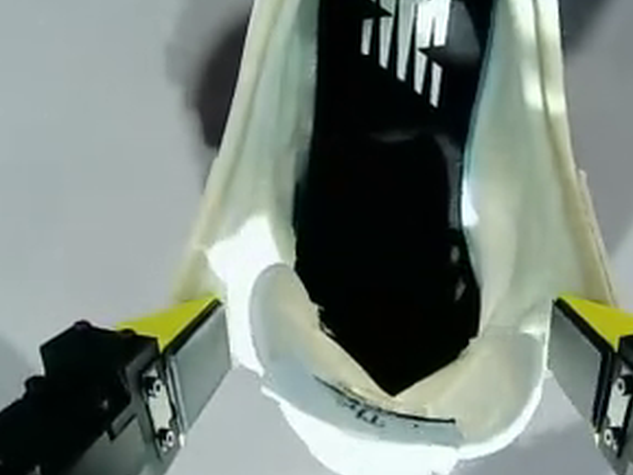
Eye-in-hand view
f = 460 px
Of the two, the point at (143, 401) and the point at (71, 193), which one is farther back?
The point at (71, 193) is further.
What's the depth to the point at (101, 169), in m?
Somewhere near 0.216 m.
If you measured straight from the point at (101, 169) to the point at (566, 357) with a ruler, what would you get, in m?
I'd say 0.213 m.
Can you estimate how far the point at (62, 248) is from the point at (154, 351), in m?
I'd say 0.191 m.
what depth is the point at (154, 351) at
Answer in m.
0.086 m or so.
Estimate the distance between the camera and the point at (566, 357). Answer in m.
Maybe 0.098 m.
